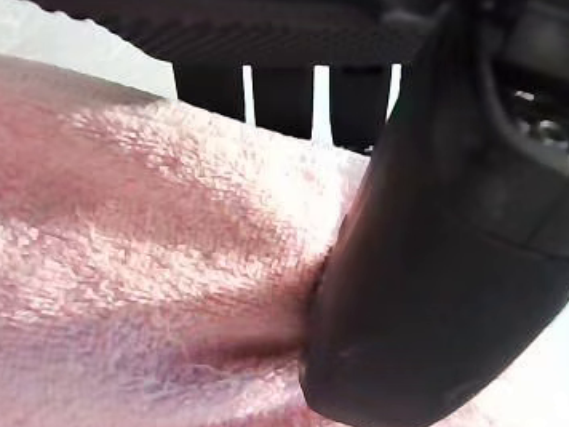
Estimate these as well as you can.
pixel (387,253) camera range (cm) = 7
3D distance between pixel (387,253) and pixel (280,63) (cm) = 4
camera depth of pixel (354,413) (cm) = 9
